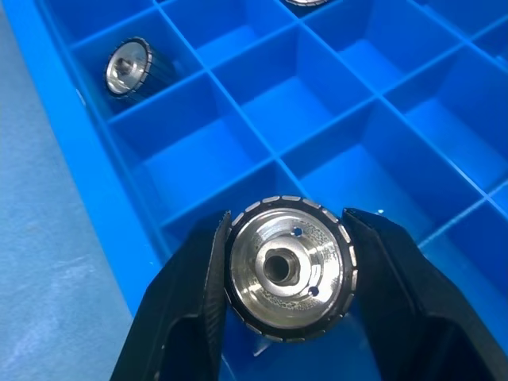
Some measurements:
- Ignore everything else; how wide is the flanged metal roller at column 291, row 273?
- Approx. 3.7 cm
